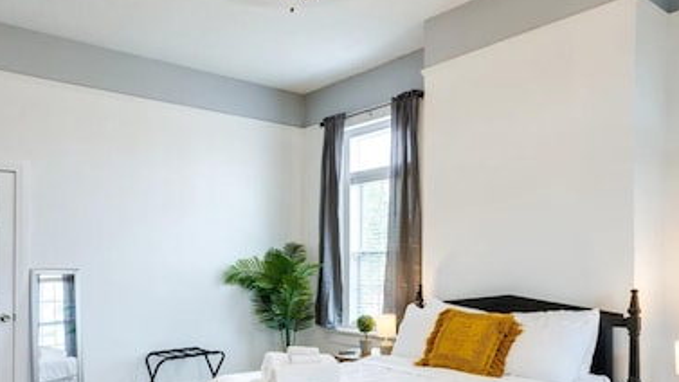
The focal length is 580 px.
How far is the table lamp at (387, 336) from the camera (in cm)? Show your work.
Edges: (386, 312), (386, 354)
True size ≈ 32.8 cm
Size in the image = 354 - 312 = 42 px
Distance = focal length · true size / size in the image = 580 · 32.8 / 42 = 453.0 cm
